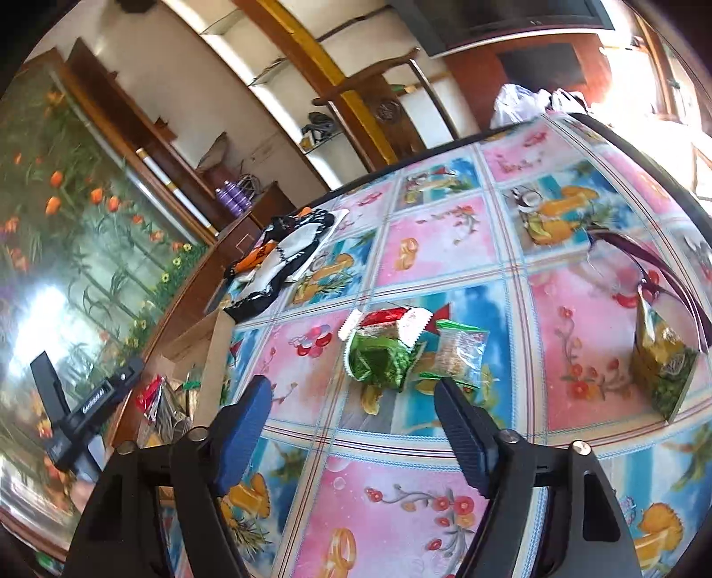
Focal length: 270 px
<question>Less than 0.3 m between the lens and pixel x=486, y=402? (yes/no)</question>
<answer>Yes</answer>
<question>Pixel x=168, y=184: less than 2 m from camera? (yes/no)</question>
<answer>Yes</answer>
<question>What depth does the camera see pixel x=480, y=462 at? In m, please. Leave out the unit.</question>
<answer>0.063</answer>
<question>Is pixel x=138, y=209 or is pixel x=310, y=298 the farther one from the camera?</question>
<answer>pixel x=138, y=209</answer>
